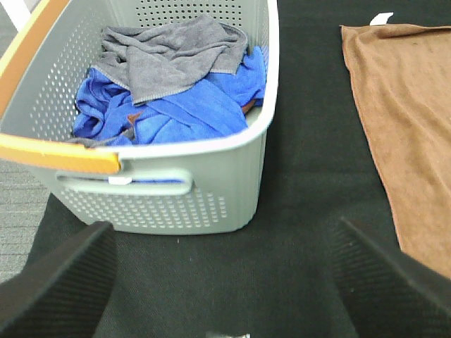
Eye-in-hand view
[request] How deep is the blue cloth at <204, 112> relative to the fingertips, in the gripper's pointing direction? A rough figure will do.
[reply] 0.34 m
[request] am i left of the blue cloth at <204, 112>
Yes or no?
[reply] No
